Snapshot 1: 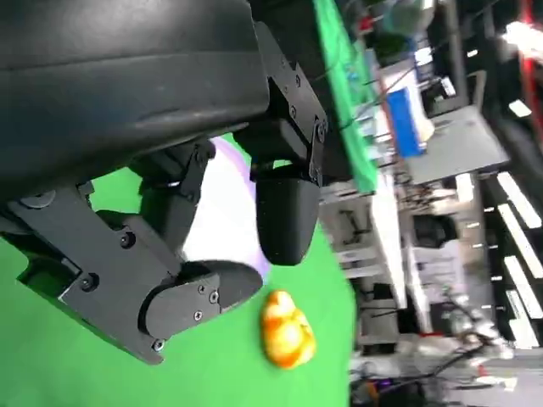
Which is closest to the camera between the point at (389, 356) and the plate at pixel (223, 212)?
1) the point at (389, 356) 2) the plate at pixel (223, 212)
2)

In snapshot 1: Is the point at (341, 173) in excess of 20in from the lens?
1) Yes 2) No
1)

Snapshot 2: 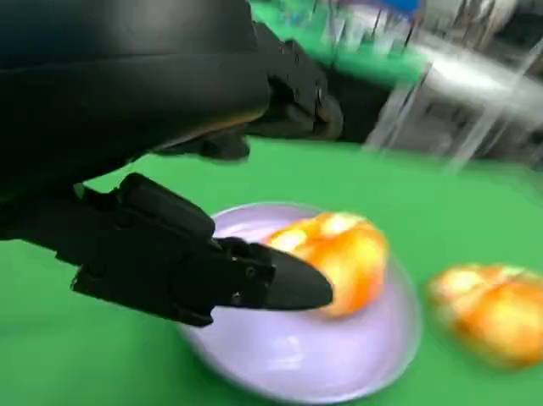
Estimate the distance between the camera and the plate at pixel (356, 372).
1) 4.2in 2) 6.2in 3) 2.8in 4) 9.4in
4)

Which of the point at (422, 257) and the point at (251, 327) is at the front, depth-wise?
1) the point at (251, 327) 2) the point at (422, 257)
1)

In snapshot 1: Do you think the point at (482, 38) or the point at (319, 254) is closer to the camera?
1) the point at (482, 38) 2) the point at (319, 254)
2)

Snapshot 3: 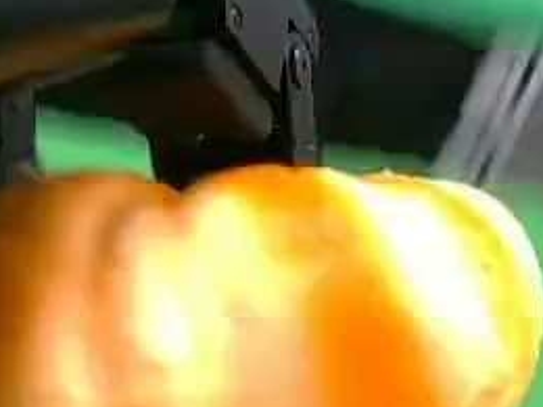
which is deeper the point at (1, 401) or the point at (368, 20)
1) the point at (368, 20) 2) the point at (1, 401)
1)

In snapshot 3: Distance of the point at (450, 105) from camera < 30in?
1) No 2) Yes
1)

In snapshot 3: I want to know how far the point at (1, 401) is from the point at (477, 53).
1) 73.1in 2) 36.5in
2)

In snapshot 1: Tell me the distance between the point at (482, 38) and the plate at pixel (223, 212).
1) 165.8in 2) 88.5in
1)

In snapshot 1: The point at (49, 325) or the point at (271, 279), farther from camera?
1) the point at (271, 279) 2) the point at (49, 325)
1)

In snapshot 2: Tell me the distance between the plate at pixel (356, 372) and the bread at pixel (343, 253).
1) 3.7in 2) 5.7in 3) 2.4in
1)

